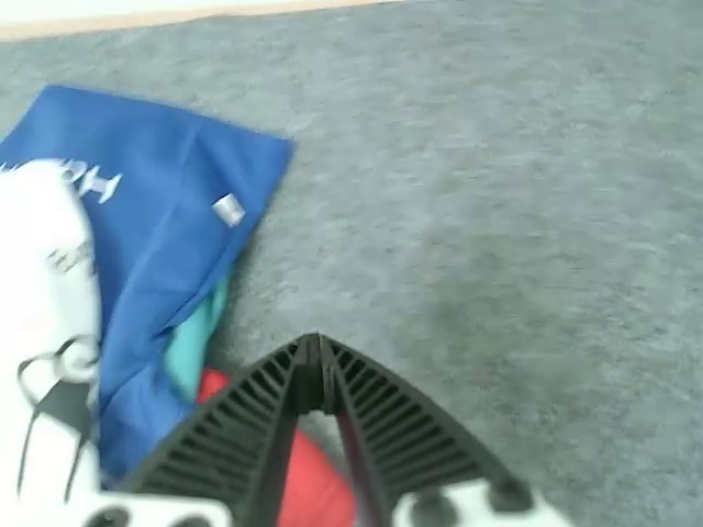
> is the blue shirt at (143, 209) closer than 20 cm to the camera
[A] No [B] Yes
A
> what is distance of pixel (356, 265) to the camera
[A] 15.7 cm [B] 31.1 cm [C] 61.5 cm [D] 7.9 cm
B
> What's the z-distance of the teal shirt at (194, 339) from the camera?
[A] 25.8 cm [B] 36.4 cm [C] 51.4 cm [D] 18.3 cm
A
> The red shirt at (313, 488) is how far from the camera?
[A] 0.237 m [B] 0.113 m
A
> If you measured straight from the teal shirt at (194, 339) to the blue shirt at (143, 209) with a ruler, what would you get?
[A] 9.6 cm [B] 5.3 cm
A
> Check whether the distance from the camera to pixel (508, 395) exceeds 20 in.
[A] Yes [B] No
B
